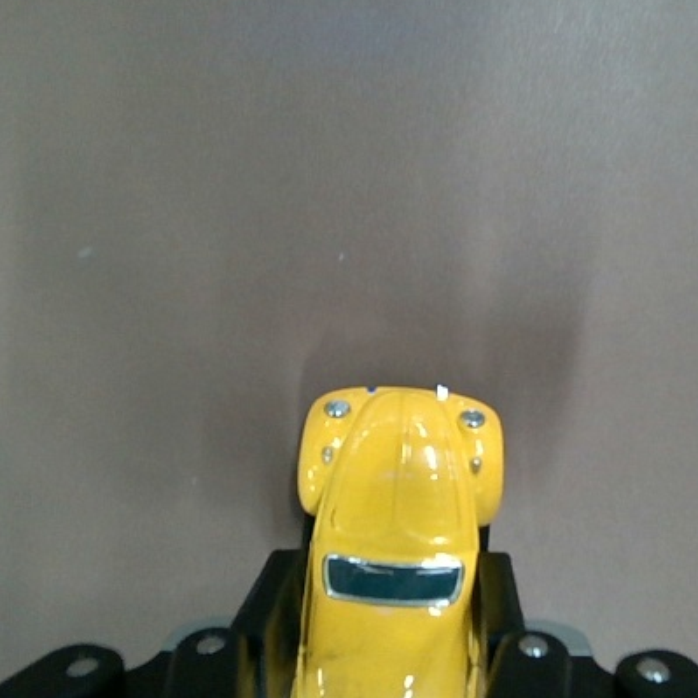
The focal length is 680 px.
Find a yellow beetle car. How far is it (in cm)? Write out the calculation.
Position in the image: (401, 464)
Edge pixels: (306, 571), (475, 578)
Apparent span = √((475 − 306)² + (578 − 571)²) = 169 px
True span ≈ 3.5 cm
Distance = focal length × true span / apparent span = 680 × 3.5 / 169 = 14.1 cm
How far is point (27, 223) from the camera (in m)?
0.17
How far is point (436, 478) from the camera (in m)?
0.14
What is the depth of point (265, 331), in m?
0.17
